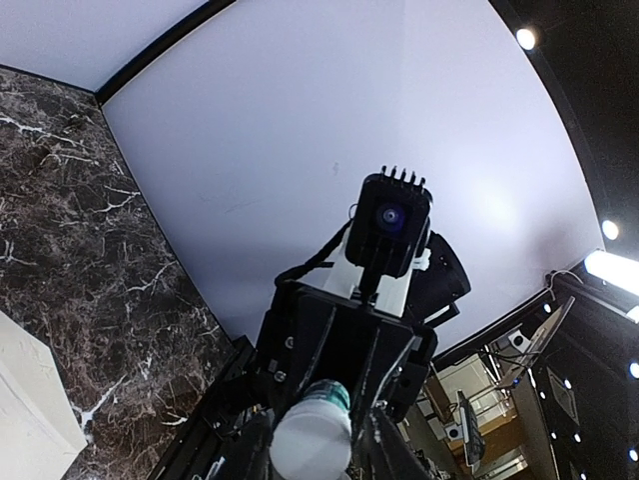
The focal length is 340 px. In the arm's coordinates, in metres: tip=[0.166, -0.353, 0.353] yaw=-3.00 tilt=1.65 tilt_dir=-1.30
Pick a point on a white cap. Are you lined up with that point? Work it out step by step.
White cap: pixel (312, 437)
Spot straight below the gripper: (319, 423)
Gap right in the image ~ -0.002 m
Gap up in the image ~ -0.007 m
Image right, in the arm's axes = (cos(yaw), sin(yaw)) = (cos(-3.00), sin(-3.00)) = (-0.990, -0.141)
Image up, in the arm's axes = (-sin(yaw), cos(yaw)) = (0.141, -0.990)
Move = gap right * image right + gap up * image up = -0.002 * (-0.990, -0.141) + (-0.007) * (0.141, -0.990) = (0.001, 0.007) m
Target = tip + move = (0.166, -0.353) + (0.001, 0.007) = (0.167, -0.346) m
Length of the move = sqrt(0.001**2 + 0.007**2) = 0.007 m
Lined up (within 0.02 m)? 0.007 < 0.02, so yes
